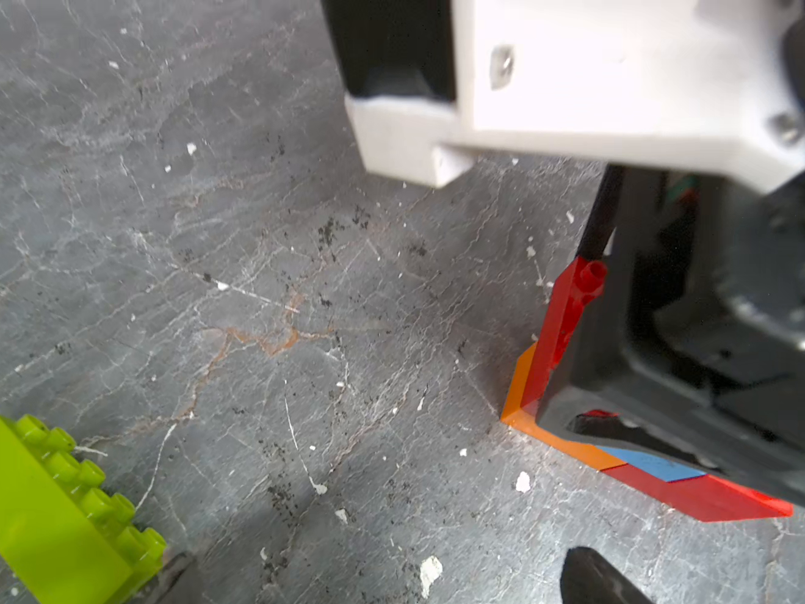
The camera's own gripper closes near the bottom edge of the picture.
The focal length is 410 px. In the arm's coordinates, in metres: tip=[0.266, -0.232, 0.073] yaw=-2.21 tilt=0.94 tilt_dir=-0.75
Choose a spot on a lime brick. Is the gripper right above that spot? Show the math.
Lime brick: pixel (35, 501)
Going straight down, the gripper lands at: (362, 576)
Offset right in the picture ≈ -0.097 m
Offset up in the picture ≈ 0.019 m
Picture right, in the arm's axes = (cos(yaw), sin(yaw)) = (cos(-2.21), sin(-2.21)) = (-0.597, -0.803)
Picture up, in the arm's axes = (-sin(yaw), cos(yaw)) = (0.803, -0.597)
Move = offset right · picture right + offset up · picture up = -0.097 · (-0.597, -0.803) + 0.019 · (0.803, -0.597) = (0.073, 0.067) m
New position = tip + move = (0.266, -0.232) + (0.073, 0.067) = (0.339, -0.165) m
Length of the move = √(0.073² + 0.067²) = 0.099 m
Lined up (within 0.02 m)? 0.099 ≥ 0.02, so no
